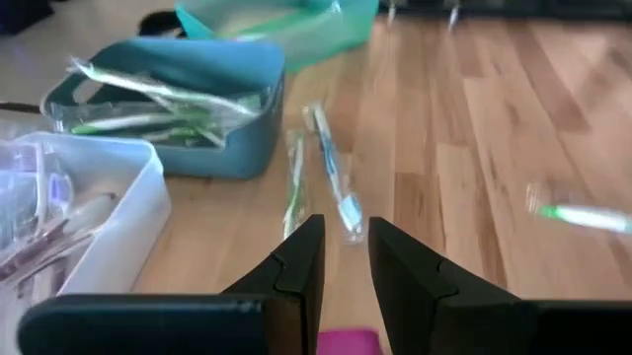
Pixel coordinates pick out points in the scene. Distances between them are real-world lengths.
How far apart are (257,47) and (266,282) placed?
0.327 metres

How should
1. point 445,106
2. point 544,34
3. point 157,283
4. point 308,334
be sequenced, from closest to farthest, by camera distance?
point 308,334 < point 157,283 < point 445,106 < point 544,34

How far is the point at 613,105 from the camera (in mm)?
392

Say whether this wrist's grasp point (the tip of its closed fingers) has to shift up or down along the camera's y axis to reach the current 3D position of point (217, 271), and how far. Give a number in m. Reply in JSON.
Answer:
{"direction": "down", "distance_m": 0.054}

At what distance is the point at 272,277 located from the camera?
65 mm

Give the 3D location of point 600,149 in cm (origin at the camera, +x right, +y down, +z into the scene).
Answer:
(30.5, -3.3, 34.1)

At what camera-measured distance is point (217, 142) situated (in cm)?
33.4

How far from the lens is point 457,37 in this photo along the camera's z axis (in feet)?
1.704

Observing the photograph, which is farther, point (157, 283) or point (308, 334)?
point (157, 283)

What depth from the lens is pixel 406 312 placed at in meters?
0.072

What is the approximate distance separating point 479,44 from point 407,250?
0.537 m

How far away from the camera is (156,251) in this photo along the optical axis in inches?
10.52

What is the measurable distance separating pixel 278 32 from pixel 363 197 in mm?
284

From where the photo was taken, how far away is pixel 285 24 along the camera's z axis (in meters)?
0.556

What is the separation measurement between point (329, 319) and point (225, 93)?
281 millimetres

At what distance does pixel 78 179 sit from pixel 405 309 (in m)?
0.330

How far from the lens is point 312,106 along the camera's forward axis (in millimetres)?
396

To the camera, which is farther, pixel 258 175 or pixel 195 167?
pixel 258 175

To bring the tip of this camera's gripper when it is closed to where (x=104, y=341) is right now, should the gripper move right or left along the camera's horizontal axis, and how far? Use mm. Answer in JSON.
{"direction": "left", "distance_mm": 34}

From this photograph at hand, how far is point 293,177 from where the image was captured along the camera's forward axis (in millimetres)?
318

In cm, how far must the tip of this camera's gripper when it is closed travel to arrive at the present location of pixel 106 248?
18.5

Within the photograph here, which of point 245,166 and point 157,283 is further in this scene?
point 245,166

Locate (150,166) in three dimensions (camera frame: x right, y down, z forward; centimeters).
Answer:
(-13.0, -1.1, 24.7)

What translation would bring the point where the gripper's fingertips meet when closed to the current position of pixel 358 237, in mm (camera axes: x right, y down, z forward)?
(24, 29, 159)

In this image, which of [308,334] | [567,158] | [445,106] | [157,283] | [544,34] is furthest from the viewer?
[544,34]

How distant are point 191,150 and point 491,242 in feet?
0.879

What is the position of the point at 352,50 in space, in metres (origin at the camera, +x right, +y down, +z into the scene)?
(0.053, -0.201, 0.495)
